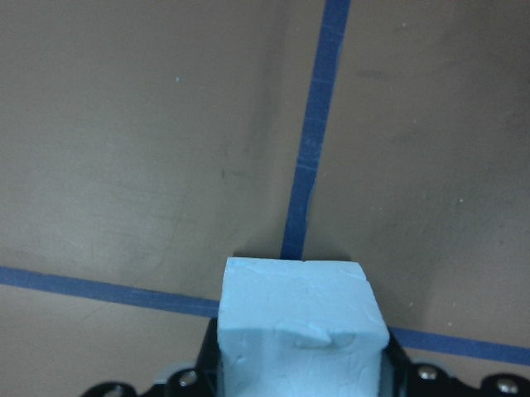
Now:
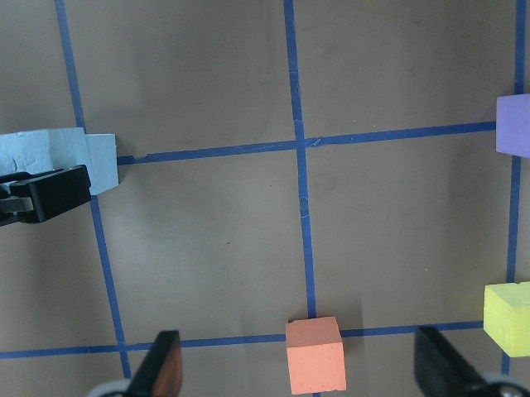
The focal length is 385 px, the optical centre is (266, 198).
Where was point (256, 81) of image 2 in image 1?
[214, 163]
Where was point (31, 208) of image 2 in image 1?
moved
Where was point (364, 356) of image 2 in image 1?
out of view
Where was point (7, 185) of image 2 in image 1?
moved
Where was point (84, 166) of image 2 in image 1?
moved
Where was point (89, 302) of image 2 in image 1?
out of view
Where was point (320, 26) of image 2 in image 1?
[401, 77]
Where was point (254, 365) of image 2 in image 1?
out of view
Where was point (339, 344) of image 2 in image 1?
out of view
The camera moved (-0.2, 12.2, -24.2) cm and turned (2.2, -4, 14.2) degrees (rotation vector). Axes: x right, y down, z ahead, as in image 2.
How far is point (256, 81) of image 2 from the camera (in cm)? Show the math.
In image 1: (214, 163)
Lens distortion: small
Without the rotation = (214, 163) rotated by (-2.2, 4, -14.2) degrees = (236, 188)
Parallax in y = 188 - 81 = 107 px
Pixels from centre = 188 - 198 = -10 px
Depth = (focal length * move down - pixels from centre * move ahead) / parallax = (385 * 12.2 - (-10) * (-24.2)) / 107 = (4697 - 242) / 107 = 4455 / 107 = 41.6 cm
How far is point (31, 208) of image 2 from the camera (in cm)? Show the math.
In image 1: it moved, so can't triangulate
Depth: about 25.3 cm
